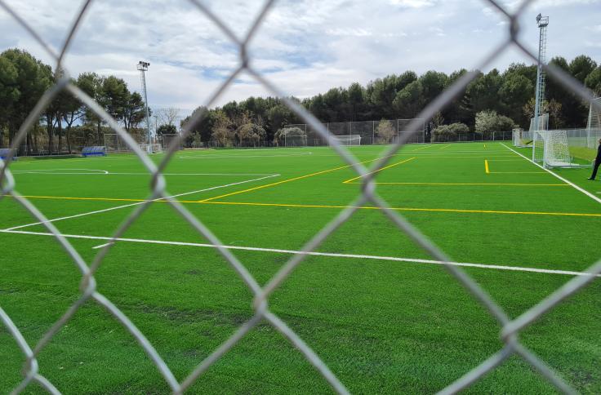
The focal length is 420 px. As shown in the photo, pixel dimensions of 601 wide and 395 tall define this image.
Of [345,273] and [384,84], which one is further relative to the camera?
[384,84]

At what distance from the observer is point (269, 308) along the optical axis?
138 inches

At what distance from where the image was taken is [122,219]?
773 cm

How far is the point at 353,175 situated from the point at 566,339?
11255 millimetres

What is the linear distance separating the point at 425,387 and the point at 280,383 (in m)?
0.84

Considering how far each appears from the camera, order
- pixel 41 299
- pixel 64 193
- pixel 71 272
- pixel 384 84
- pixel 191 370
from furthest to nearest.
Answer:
1. pixel 384 84
2. pixel 64 193
3. pixel 71 272
4. pixel 41 299
5. pixel 191 370

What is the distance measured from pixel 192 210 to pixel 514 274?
609 centimetres

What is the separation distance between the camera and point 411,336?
3006 millimetres

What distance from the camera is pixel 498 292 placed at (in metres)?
3.81

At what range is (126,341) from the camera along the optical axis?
304cm

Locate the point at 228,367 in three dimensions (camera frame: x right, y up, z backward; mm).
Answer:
(-457, -1076, -2684)

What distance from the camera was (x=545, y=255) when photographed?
15.9ft

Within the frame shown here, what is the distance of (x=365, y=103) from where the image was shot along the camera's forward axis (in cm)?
6103

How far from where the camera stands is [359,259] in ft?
15.8

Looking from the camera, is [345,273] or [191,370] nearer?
[191,370]

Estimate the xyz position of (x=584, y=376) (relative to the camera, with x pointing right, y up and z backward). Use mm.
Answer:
(1677, -1060, -2510)

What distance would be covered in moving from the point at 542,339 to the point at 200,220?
566cm

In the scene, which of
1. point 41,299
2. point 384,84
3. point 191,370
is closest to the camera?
point 191,370

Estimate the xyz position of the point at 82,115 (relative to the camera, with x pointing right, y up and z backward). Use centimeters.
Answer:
(-1863, 700, -3622)

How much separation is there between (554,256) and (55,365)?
16.2ft

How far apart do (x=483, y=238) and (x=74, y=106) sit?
26.6 metres

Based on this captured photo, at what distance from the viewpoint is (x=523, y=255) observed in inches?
191

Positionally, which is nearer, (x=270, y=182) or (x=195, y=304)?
(x=195, y=304)
